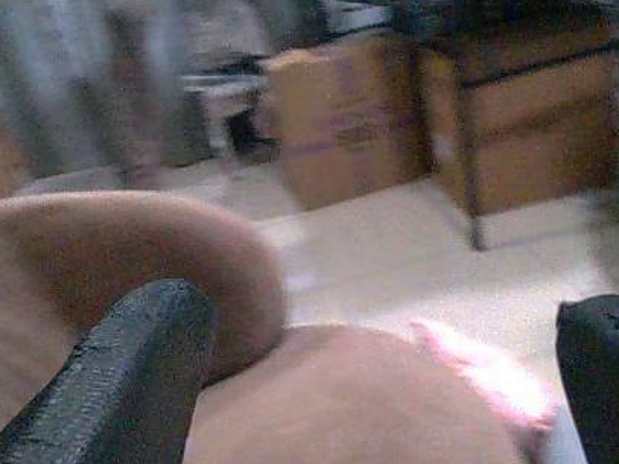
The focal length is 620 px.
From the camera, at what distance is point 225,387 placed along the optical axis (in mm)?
845

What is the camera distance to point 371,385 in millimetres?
736

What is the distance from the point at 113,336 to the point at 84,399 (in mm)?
15

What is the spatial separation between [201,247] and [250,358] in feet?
0.56

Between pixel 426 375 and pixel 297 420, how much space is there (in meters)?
0.17

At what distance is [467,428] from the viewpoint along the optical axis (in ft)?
2.17

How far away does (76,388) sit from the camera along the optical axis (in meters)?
0.07

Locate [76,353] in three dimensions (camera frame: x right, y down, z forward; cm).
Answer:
(-2.9, 1.5, 7.8)

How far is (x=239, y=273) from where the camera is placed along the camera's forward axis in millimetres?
847

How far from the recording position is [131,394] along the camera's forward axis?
0.225 ft

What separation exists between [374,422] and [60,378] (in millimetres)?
639

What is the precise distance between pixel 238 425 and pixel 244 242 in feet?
0.83

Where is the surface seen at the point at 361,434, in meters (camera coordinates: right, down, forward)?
(0.056, 0.220, 0.661)

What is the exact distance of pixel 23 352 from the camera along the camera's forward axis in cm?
71.6

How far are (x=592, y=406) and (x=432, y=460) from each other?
0.58 m

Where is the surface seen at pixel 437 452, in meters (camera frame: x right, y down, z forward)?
(0.132, 0.229, 0.627)

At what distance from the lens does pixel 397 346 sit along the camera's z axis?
32.97 inches

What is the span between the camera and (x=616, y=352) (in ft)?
0.26
